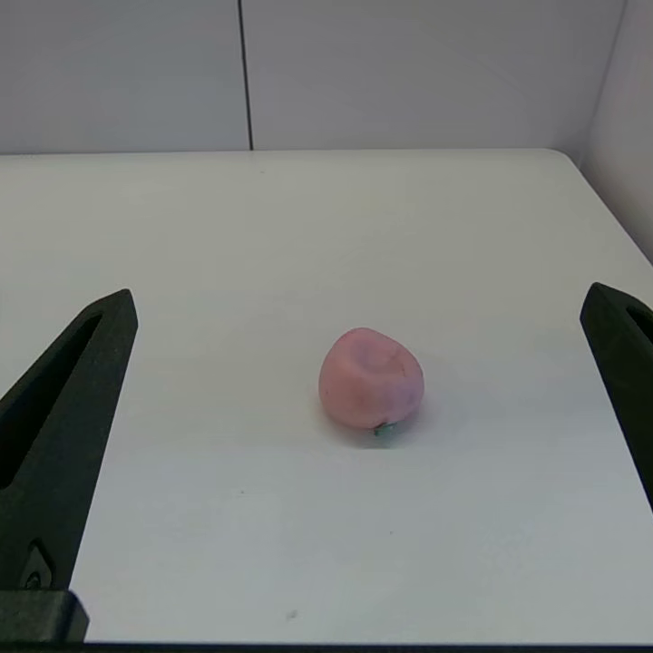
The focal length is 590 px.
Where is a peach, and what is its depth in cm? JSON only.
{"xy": [369, 373], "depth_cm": 31.7}
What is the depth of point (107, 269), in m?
0.497
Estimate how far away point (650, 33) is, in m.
0.548
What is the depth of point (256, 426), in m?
0.352
